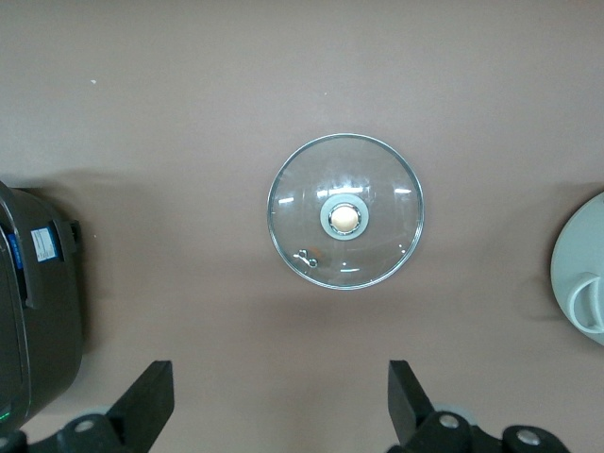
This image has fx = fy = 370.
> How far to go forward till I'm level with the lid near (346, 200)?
around 384 mm
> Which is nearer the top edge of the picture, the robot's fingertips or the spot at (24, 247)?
the spot at (24, 247)
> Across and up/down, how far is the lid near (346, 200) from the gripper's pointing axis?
right: 71 mm; up: 73 mm
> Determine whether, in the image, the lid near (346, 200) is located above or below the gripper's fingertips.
above
